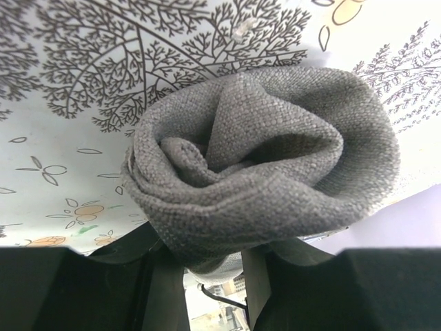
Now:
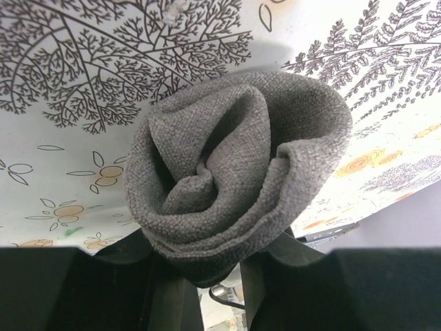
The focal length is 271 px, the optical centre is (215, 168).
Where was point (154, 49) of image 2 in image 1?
[214, 63]
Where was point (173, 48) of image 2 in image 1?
[232, 62]
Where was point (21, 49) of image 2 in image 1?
[90, 58]
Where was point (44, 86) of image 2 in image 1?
[101, 93]
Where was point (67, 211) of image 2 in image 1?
[87, 210]
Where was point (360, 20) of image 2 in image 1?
[406, 44]
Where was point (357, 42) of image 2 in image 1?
[396, 63]
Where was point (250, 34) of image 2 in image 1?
[305, 53]
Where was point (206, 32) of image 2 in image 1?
[266, 48]
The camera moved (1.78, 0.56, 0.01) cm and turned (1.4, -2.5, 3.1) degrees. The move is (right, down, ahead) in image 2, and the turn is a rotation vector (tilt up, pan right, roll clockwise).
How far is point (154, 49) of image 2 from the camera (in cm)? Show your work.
In image 1: (214, 63)
Lens distortion: small
Without the rotation = (214, 63) rotated by (-1.4, 2.5, -3.1) degrees = (220, 70)
Parallax in x = 220 − 154 = 66 px
Pixels from centre = 220 − 215 = 5 px
Depth = (focal length × move right − pixels from centre × move ahead) ÷ parallax = (271 × 1.78 − 5 × 0.01) ÷ 66 = (482.38 − 0.05) ÷ 66 = 482.33 ÷ 66 = 7.3 cm
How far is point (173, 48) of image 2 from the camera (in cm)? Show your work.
In image 1: (232, 62)
Lens distortion: small
Without the rotation = (232, 62) rotated by (-1.4, 2.5, -3.1) degrees = (238, 68)
Parallax in x = 238 − 173 = 65 px
Pixels from centre = 238 − 215 = 23 px
Depth = (focal length × move right − pixels from centre × move ahead) ÷ parallax = (271 × 1.78 − 23 × 0.01) ÷ 65 = (482.38 − 0.23) ÷ 65 = 482.15 ÷ 65 = 7.4 cm
